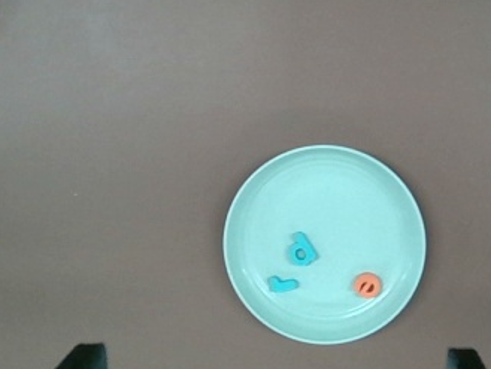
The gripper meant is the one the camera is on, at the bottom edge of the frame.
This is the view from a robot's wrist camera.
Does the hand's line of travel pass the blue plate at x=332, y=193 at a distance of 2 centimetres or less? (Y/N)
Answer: N
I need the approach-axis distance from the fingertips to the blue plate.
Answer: 41.7 centimetres
